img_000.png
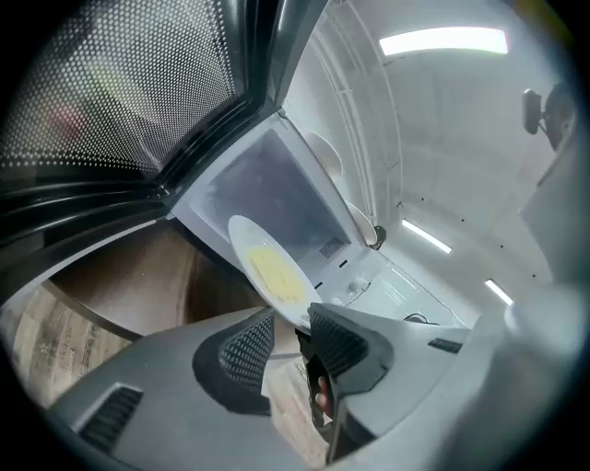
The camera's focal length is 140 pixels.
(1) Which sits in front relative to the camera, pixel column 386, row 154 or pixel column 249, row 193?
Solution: pixel column 249, row 193
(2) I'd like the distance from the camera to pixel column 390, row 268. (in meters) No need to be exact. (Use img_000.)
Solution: 3.3
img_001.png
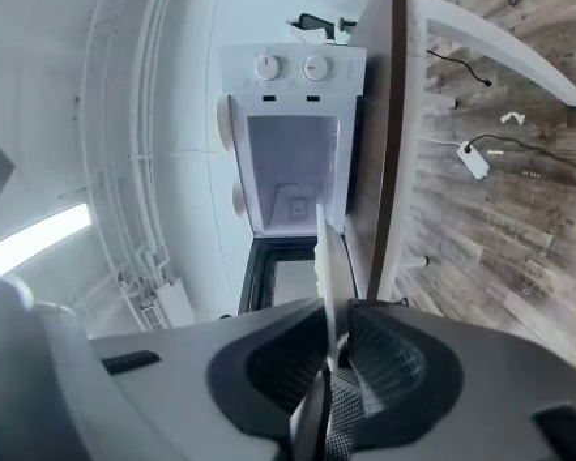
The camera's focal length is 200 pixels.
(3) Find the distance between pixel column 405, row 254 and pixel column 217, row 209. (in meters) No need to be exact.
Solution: 2.3
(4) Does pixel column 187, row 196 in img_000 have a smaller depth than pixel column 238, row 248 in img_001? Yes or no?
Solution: yes
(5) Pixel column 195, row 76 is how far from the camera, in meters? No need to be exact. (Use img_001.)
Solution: 2.0
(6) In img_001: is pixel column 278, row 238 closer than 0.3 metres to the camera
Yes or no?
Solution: no
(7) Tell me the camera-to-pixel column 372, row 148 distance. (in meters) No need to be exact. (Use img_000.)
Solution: 2.2
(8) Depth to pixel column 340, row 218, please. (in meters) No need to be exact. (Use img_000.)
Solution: 0.3
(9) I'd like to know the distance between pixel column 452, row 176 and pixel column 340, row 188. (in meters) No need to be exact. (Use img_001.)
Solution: 0.9
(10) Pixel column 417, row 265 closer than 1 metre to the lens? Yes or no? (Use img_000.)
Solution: no
